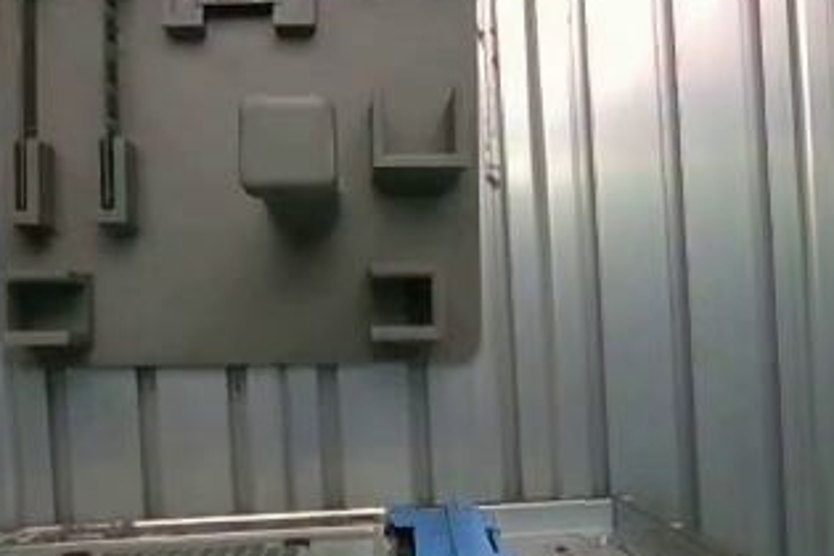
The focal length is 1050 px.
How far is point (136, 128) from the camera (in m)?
0.455
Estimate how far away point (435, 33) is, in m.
0.460
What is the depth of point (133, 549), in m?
0.394
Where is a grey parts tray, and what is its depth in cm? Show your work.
Pixel: (239, 43)
Endpoints: (1, 116), (475, 108)
Size in pixels = √((475 - 1)² + (116 - 108)²) = 474 px
True size ≈ 20.1 cm
Depth = focal length × true size / size in pixels = 1050 × 20.1 / 474 = 44.5 cm
